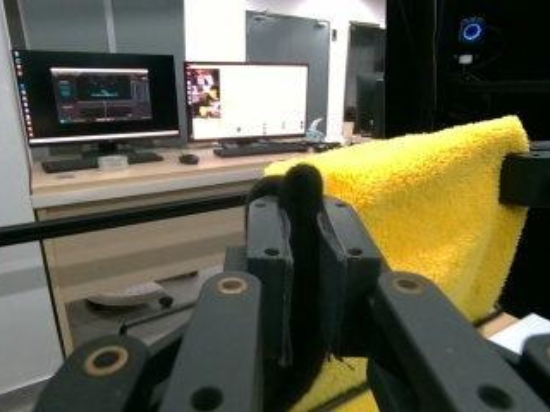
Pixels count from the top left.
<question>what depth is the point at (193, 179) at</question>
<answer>1.31 m</answer>
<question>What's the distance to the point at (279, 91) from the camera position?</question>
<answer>1.79 m</answer>
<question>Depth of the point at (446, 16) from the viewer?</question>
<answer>1.34 m</answer>
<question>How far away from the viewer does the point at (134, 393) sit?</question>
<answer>0.05 m</answer>
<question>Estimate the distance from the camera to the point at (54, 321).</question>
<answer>1.20 m</answer>
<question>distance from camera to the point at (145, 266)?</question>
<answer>1.37 m</answer>
